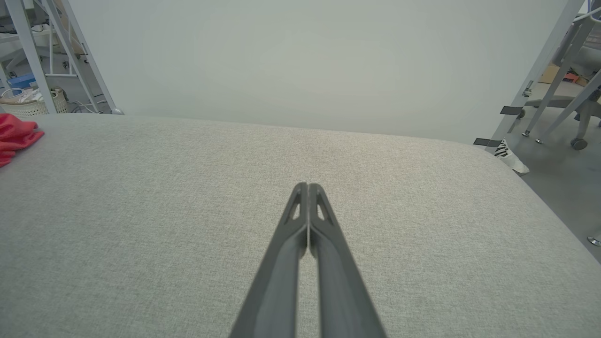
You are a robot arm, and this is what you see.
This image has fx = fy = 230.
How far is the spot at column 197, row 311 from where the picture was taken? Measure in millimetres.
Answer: 192 millimetres
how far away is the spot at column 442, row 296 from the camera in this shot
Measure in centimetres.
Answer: 20.8 centimetres
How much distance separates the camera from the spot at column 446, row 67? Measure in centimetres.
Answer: 50.7 centimetres
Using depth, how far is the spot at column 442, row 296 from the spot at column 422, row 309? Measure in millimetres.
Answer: 26 millimetres
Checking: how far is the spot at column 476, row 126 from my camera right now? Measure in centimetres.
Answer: 57.7 centimetres
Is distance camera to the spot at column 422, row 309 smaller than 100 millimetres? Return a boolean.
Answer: False
